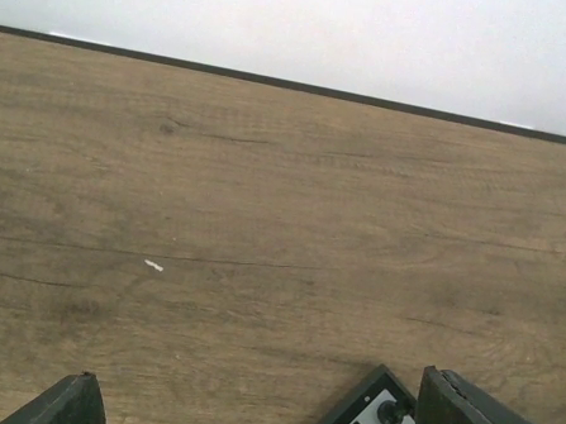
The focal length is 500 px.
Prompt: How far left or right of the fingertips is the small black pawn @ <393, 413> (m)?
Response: Around 0.088 metres right.

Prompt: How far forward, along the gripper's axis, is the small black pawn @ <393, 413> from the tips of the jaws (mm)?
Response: Around 169 millimetres forward.

